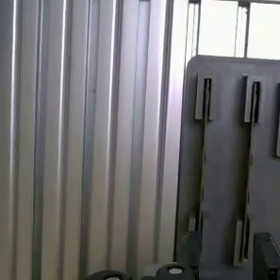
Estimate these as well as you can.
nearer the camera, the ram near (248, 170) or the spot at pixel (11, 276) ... the ram near (248, 170)
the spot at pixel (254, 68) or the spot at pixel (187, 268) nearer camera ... the spot at pixel (187, 268)
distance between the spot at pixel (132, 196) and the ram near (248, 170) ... 9.8 centimeters
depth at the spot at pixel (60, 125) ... 31.6 centimeters
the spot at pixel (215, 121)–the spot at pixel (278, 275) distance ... 19.6 centimeters
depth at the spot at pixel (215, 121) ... 29.1 centimeters
